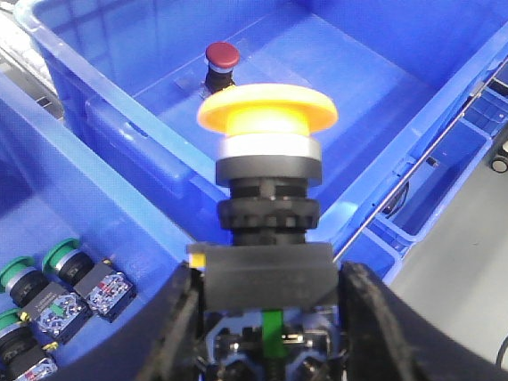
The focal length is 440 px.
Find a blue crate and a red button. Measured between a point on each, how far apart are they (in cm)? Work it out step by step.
Blue crate: at (125, 58), depth ≈ 48.0 cm
Red button: at (222, 53), depth ≈ 49.5 cm
Difference across the image ≈ 10.5 cm
Depth difference = 49.5 - 48.0 = 1.5 cm
Total distance = √(difference across the image² + depth difference²) = √(10.5² + 1.5²) = 10.6 cm
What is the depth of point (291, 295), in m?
0.109
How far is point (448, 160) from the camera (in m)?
1.355
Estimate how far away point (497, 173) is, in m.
1.670
